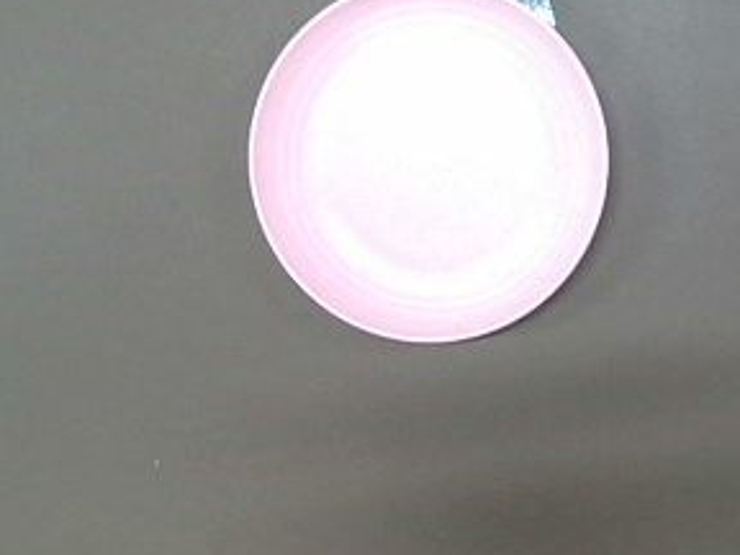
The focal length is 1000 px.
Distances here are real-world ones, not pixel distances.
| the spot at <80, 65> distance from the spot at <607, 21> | 30.4 centimeters |
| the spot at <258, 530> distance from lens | 61.1 centimeters |
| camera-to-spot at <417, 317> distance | 55.5 centimeters |
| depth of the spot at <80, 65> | 60.0 centimeters |
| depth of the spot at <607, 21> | 52.8 centimeters |
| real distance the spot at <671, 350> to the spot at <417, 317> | 14.3 centimeters |
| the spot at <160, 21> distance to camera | 58.6 centimeters |
